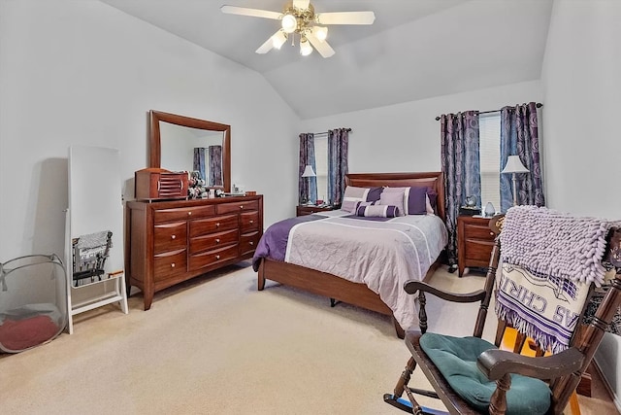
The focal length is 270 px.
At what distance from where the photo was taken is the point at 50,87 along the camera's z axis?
240cm

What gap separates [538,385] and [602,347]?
3.99 feet

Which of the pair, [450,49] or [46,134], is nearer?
[46,134]

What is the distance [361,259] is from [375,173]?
262 centimetres

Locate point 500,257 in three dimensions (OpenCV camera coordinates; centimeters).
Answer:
(100, 26, 142)

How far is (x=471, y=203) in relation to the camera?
3.57 m

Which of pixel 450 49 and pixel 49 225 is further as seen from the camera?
pixel 450 49

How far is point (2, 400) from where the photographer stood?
1.50 m

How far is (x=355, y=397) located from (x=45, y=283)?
9.17 ft

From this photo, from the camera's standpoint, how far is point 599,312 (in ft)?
2.82

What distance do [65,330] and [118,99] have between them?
2.24 meters

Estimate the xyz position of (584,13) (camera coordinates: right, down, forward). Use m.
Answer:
(1.77, -1.25, 1.75)

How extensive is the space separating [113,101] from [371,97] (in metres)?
3.48

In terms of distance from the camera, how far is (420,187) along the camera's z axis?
154 inches

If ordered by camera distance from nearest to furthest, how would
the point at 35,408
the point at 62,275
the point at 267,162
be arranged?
the point at 35,408 < the point at 62,275 < the point at 267,162

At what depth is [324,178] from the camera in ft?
17.2

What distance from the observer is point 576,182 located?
208 centimetres

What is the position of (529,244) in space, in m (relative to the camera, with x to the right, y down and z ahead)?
(1.02, 0.17, 1.26)

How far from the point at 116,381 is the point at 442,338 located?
190 cm

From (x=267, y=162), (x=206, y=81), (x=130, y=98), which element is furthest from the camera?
(x=267, y=162)

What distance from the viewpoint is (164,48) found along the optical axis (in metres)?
3.21

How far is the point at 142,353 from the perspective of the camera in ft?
6.31

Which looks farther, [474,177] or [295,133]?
[295,133]
